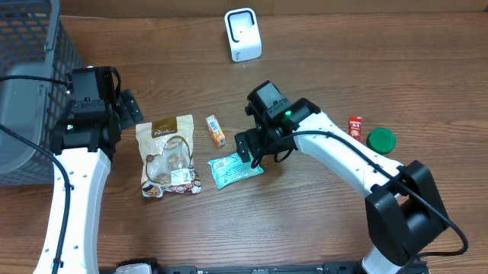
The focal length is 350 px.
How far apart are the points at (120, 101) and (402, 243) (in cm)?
53.5
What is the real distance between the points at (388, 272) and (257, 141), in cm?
35.4
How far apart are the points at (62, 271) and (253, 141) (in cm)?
45.6
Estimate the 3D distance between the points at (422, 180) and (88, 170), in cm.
43.7
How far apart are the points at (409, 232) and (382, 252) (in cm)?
7.1
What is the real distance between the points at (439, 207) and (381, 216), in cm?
9.3
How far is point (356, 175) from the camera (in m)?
0.487
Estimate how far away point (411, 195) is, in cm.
50.9
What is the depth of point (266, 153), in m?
0.764
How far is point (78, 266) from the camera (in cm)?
39.7
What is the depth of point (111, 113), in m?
0.566
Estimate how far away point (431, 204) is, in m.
0.460
